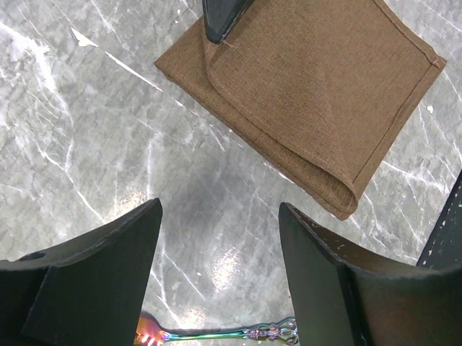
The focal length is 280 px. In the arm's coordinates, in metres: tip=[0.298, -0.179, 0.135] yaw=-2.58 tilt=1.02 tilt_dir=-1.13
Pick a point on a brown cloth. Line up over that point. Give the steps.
Brown cloth: pixel (320, 81)
Going straight down, the gripper lands at: (200, 208)
Offset right in the picture ≈ 0.124 m
Offset up in the picture ≈ 0.137 m
Picture right, in the arm's axes = (cos(yaw), sin(yaw)) = (cos(-2.58), sin(-2.58)) = (-0.846, -0.533)
Picture up, in the arm's axes = (-sin(yaw), cos(yaw)) = (0.533, -0.846)
Move = offset right × picture right + offset up × picture up = 0.124 × (-0.846, -0.533) + 0.137 × (0.533, -0.846) = (-0.032, -0.182) m
Goal = tip + move = (0.298, -0.179) + (-0.032, -0.182) = (0.266, -0.361) m
Length of the move = √((-0.032)² + (-0.182)²) = 0.185 m
Lined up to begin with (within 0.02 m)? 0.185 ≥ 0.02, so no
